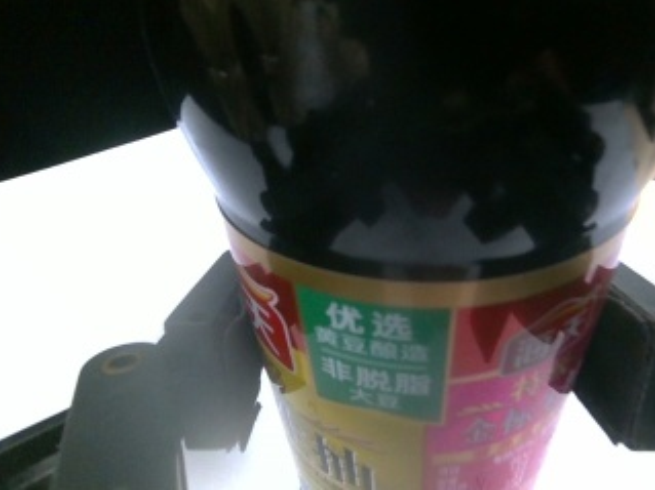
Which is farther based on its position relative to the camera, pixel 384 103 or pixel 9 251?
pixel 9 251

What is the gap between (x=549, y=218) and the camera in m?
0.036

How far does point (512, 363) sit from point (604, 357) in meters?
0.037

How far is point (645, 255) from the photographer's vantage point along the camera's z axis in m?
0.236

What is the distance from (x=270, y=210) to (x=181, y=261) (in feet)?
0.828

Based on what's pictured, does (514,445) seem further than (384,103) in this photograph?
Yes

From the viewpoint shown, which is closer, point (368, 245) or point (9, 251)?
point (368, 245)

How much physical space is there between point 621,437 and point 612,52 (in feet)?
0.205

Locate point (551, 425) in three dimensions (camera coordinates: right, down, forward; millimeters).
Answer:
(32, 26, 60)

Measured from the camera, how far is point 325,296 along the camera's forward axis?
0.141 feet

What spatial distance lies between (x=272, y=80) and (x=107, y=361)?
50 mm

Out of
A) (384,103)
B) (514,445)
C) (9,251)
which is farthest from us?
(9,251)

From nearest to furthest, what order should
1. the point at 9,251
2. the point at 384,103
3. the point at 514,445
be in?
the point at 384,103 → the point at 514,445 → the point at 9,251

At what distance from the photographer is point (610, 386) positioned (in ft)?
0.229

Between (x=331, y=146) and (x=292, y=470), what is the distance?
160 millimetres

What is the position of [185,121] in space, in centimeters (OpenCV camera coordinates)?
(-1.5, -1.3, 5.0)

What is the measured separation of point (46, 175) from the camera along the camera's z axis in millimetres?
400

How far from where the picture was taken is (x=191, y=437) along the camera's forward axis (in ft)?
0.244

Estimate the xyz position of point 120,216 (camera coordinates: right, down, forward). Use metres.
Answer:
(-0.146, -0.020, 0.330)

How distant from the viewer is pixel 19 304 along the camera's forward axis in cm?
26.1

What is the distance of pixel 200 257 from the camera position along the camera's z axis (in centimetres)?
28.0

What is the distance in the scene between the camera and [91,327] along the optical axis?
241 millimetres

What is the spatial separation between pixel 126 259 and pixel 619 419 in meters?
0.277
